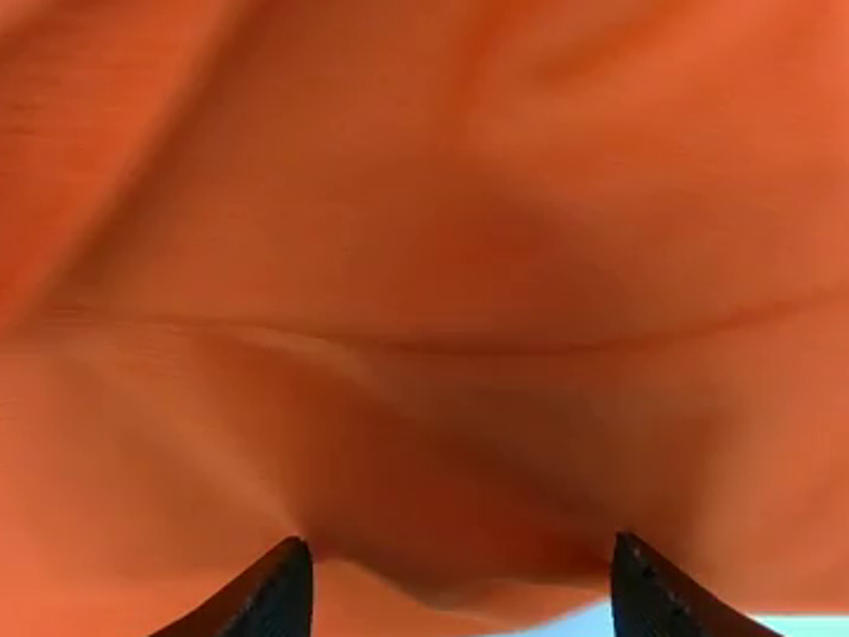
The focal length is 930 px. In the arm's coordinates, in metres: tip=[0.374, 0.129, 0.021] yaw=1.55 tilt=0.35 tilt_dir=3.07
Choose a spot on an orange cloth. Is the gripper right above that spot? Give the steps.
Orange cloth: at (450, 215)
Where the gripper would land: (463, 519)
Error right in the image ≈ -0.002 m
Error up in the image ≈ 0.051 m
Image right, in the arm's axes = (cos(yaw), sin(yaw)) = (cos(1.55), sin(1.55)) = (0.021, 1.000)
Image up, in the arm's axes = (-sin(yaw), cos(yaw)) = (-1.000, 0.021)
Move = error right × image right + error up × image up = -0.002 × (0.021, 1.000) + 0.051 × (-1.000, 0.021) = (-0.051, -0.001) m
Goal = tip + move = (0.374, 0.129) + (-0.051, -0.001) = (0.323, 0.128) m
Distance to move = √((-0.051)² + (-0.001)²) = 0.051 m
Lined up (within 0.02 m)? 0.051 ≥ 0.02, so no
